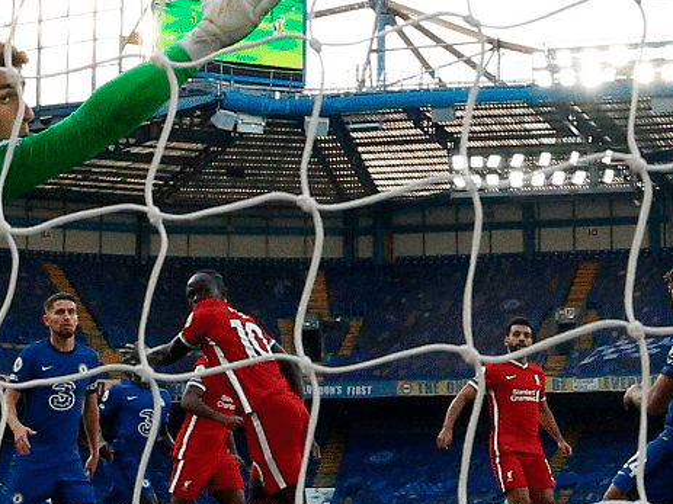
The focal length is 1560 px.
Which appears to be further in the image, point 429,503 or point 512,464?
point 429,503

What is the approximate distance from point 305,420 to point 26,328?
26.6 meters

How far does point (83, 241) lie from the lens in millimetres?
36229

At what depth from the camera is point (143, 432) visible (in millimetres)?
12673

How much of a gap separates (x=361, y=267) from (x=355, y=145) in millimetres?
5621

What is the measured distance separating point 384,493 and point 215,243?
8.12 meters

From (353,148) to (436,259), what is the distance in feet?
18.0

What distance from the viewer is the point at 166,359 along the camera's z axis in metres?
7.40

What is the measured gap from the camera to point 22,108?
3775mm

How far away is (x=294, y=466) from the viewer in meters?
8.95

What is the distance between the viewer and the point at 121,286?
118 ft

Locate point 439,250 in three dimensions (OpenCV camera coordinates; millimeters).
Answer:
(2398, -29, 36998)

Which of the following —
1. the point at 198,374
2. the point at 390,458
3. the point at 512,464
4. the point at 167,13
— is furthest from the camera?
the point at 390,458

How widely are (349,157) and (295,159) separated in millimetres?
1473

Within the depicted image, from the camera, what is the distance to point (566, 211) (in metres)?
36.4

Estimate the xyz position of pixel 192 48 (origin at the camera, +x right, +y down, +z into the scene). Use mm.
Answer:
(-331, -468, 3586)

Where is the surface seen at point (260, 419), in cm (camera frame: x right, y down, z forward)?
(-41, 92, 853)

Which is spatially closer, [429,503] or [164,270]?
[429,503]

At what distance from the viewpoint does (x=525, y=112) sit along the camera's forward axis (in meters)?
29.8

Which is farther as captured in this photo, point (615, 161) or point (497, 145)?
point (497, 145)

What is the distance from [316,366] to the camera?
355cm

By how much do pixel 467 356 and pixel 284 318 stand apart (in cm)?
3192

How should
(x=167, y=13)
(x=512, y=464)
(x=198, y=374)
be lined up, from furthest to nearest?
1. (x=167, y=13)
2. (x=512, y=464)
3. (x=198, y=374)
